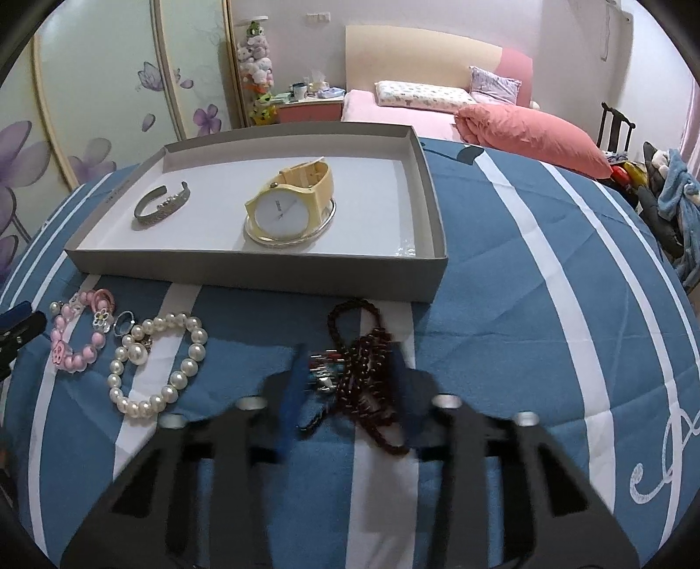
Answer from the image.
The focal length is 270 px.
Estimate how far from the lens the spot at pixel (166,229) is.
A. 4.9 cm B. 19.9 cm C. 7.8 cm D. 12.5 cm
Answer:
B
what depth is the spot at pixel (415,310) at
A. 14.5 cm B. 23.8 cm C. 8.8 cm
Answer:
A
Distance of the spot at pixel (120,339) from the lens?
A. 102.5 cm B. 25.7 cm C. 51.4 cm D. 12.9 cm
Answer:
D
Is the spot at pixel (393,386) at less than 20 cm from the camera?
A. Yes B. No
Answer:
A
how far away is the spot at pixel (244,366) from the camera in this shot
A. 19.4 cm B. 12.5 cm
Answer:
B
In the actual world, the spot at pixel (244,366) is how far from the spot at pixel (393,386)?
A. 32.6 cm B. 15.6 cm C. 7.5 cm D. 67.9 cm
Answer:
C
